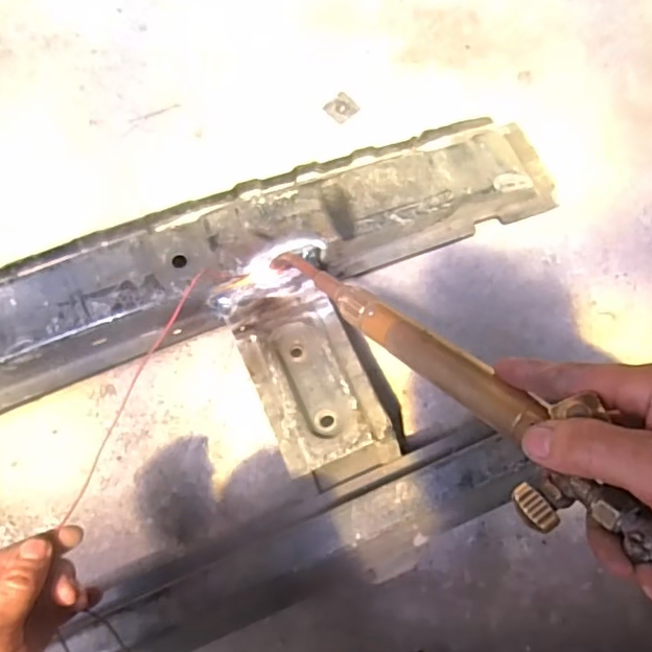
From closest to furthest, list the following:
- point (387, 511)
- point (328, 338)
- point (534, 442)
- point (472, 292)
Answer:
point (534, 442), point (387, 511), point (328, 338), point (472, 292)

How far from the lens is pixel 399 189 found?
1.879ft

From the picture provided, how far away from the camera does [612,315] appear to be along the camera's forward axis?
2.037 ft

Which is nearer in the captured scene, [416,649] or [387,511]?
[387,511]

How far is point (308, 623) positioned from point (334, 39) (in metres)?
0.648

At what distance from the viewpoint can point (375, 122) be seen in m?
0.690

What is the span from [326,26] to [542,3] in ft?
0.888

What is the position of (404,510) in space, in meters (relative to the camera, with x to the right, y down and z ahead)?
(0.063, 0.147, 0.476)

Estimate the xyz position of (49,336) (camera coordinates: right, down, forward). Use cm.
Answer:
(-23.5, 0.9, 50.6)

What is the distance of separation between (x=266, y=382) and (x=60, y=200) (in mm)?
342

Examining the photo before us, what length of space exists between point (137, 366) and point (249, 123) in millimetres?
309

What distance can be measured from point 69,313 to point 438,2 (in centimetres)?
57.8

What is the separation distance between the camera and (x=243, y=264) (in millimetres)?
533

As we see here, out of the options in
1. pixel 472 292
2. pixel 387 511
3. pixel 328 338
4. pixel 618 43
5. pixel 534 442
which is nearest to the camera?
pixel 534 442

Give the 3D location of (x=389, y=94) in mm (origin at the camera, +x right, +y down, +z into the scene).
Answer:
(74, -271, 699)

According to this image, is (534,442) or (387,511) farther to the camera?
(387,511)

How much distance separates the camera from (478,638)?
54.0 cm

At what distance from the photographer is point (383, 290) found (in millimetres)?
629

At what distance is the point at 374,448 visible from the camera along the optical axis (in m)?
0.519

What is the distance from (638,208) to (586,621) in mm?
427

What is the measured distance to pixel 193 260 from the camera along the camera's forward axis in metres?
0.533

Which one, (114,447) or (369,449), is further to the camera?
(114,447)

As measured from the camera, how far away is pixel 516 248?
2.139 feet
